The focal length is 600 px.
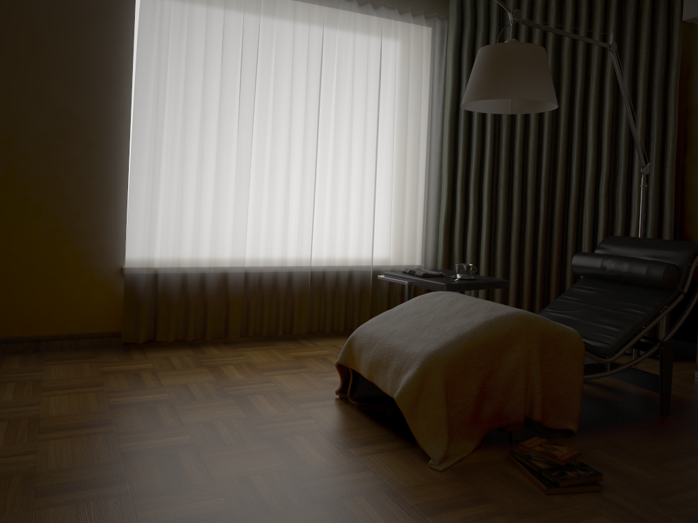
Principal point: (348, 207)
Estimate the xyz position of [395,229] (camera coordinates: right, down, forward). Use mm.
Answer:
(328, 156, 4297)

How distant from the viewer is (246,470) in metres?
2.04

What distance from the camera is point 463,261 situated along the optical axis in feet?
14.2

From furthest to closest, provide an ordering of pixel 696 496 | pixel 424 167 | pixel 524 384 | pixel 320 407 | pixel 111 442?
pixel 424 167
pixel 320 407
pixel 524 384
pixel 111 442
pixel 696 496

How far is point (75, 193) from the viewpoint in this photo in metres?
3.44

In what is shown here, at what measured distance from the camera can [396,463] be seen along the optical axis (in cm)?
215

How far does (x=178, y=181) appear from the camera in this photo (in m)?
3.59

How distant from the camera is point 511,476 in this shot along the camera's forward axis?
2085mm

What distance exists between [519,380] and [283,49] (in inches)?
99.5

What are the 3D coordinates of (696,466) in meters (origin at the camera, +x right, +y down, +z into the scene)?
(1.29, 0.96, 2.24)

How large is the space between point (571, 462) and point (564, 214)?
2387 mm

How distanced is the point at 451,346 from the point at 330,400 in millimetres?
795

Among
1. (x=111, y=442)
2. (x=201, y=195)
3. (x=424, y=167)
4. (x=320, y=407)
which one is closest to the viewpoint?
(x=111, y=442)

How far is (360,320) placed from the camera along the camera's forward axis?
4164 millimetres

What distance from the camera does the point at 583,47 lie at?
4.04m

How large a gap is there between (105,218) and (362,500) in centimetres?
236

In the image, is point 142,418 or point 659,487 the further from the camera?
point 142,418

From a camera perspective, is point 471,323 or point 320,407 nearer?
point 471,323

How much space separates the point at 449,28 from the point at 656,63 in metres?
1.39

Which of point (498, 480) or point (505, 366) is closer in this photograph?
point (498, 480)

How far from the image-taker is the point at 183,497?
1.84 meters

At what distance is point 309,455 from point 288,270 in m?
1.85

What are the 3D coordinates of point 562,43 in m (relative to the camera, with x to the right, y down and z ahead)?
(1.46, -1.12, 4.12)
